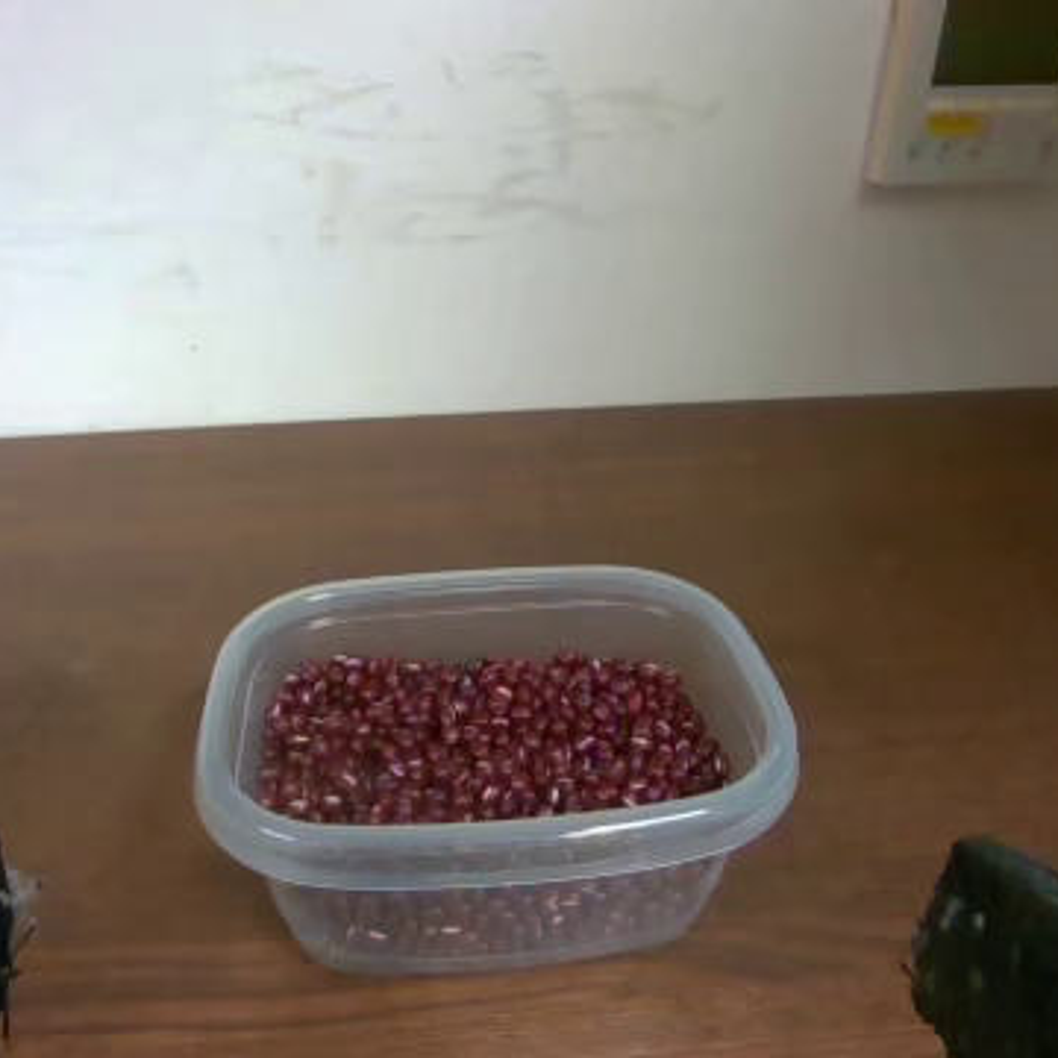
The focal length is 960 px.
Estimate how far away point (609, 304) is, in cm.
61.1
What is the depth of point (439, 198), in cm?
56.8
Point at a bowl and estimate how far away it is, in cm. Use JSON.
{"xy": [424, 897], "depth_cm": 24.2}
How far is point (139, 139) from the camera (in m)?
0.532
